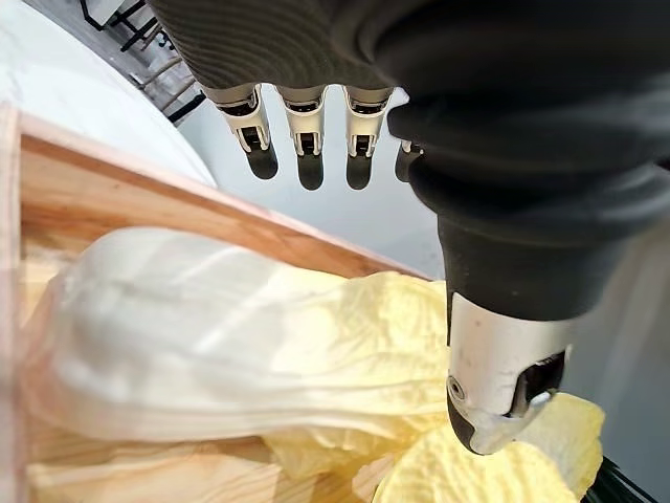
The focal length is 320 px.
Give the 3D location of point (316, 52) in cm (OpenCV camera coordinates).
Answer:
(-0.6, -4.6, 7.1)

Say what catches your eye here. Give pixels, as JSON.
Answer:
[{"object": "white round table", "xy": [73, 94]}]

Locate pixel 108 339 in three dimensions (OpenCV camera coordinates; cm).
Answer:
(-10.4, 3.4, 13.9)

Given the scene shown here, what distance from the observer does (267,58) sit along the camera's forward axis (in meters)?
0.075

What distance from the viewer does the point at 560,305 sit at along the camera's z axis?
0.061 m

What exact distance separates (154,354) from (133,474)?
0.153 ft

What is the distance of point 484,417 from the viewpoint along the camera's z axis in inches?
3.20

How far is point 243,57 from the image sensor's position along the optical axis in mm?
75

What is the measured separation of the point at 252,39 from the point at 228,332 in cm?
10.7

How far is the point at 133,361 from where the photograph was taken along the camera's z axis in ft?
0.444

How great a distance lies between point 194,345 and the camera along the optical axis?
0.416ft

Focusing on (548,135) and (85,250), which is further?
(85,250)

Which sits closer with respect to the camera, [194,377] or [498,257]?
[498,257]

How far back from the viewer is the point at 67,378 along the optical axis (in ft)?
0.366

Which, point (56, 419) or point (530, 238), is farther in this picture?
point (56, 419)

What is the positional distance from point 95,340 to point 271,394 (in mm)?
80

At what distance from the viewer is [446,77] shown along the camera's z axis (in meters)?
0.051

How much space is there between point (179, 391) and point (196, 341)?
0.019 meters
